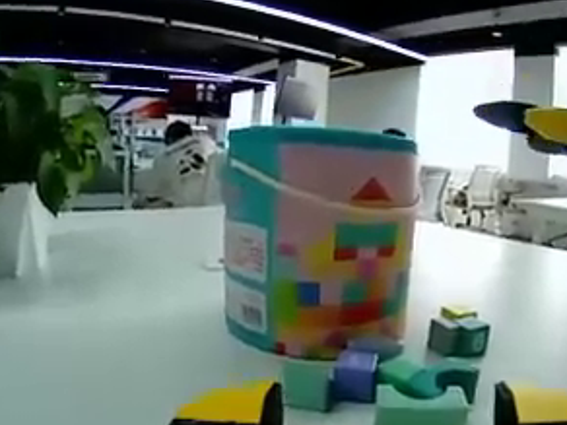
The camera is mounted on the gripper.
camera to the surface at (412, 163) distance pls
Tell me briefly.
Approximately 0.35 m.
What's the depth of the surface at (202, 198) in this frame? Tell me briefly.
Estimated at 2.69 m.
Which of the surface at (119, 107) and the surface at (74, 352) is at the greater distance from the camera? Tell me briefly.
I think the surface at (119, 107).
